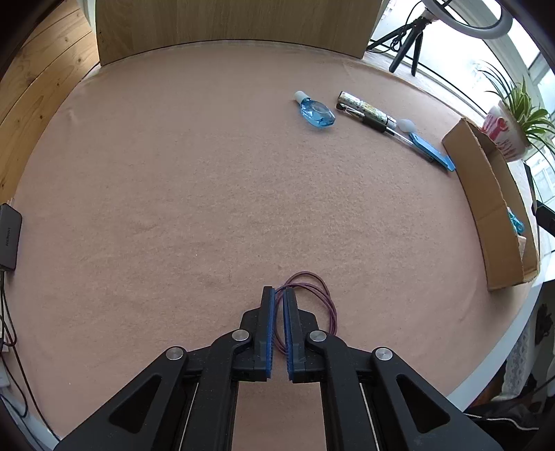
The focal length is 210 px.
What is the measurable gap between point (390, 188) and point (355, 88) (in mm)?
183

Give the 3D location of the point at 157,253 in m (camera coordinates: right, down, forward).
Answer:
(-0.084, 0.011, 0.131)

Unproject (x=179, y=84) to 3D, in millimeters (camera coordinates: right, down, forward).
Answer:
(-122, -187, 193)

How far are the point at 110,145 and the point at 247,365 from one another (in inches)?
8.93

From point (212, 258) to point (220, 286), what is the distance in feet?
0.063

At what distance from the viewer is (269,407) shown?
0.110 m

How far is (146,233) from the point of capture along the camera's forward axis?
13.3 cm

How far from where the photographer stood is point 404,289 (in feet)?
0.506

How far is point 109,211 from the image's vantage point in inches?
5.20

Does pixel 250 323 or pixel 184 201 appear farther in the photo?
pixel 184 201

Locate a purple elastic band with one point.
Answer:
(326, 298)

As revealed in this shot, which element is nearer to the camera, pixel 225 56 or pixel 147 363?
pixel 147 363

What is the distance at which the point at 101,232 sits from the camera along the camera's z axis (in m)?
0.126

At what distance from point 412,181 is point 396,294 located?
13.0 centimetres

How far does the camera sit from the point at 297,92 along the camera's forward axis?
0.651 ft

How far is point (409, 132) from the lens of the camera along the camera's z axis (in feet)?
0.757

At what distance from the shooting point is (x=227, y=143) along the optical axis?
170 millimetres

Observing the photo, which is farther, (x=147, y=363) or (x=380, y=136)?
(x=380, y=136)
